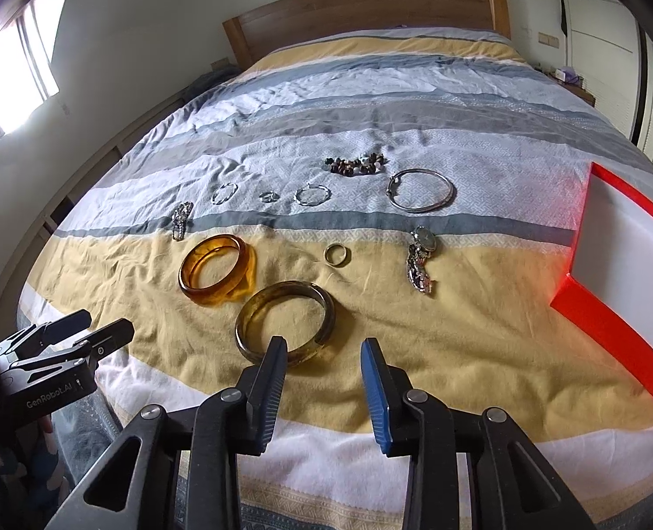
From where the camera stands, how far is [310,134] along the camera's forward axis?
1.281 ft

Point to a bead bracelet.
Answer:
[355,164]

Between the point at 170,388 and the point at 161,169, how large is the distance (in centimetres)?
53.5

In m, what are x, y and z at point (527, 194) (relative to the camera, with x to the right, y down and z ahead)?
(0.208, -0.075, 0.216)

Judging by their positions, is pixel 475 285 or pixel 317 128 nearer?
pixel 475 285

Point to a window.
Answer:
(7, 78)

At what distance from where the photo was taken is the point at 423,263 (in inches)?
7.94

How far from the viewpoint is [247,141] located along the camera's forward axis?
1.472ft

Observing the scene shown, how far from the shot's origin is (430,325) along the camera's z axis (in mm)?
168

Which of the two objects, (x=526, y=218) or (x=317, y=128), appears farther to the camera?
(x=317, y=128)

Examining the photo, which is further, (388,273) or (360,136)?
(360,136)

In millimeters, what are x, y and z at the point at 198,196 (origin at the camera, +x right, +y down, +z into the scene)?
(-187, -102, 355)

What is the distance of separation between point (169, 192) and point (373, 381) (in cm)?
45.2

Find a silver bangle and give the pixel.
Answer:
(420, 190)

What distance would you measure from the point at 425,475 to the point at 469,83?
761 mm

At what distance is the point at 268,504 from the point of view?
10.9 centimetres

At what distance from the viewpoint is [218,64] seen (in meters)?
1.565

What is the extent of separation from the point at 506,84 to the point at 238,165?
73.6 centimetres

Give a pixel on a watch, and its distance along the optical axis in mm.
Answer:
(422,257), 205 mm

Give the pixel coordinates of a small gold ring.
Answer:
[338,254]

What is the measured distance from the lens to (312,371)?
0.542 feet

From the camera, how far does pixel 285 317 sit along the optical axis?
19.8 cm

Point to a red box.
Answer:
[602, 309]
